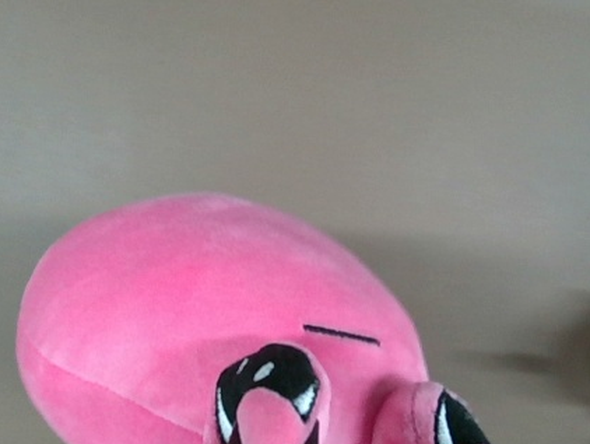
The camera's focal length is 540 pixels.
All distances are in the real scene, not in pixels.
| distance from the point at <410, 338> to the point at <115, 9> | 41.9 cm |
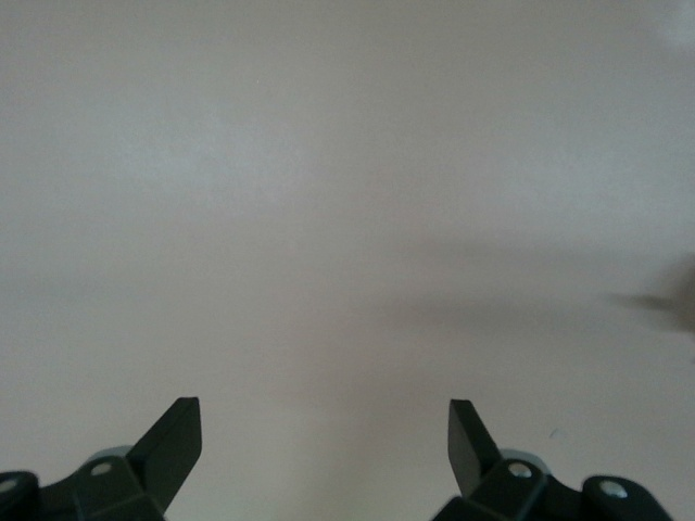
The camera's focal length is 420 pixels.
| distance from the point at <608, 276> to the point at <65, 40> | 81.4 cm |
